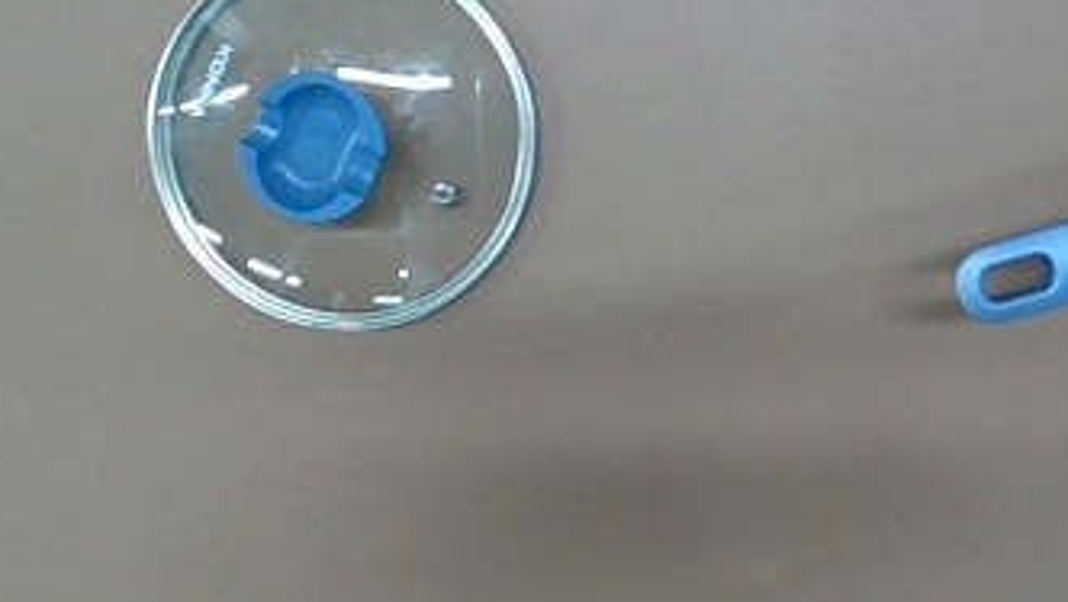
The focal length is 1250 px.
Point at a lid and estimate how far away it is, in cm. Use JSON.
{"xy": [339, 130], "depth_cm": 51.3}
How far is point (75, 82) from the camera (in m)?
0.56
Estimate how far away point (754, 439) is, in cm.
56.9
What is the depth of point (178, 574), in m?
0.58
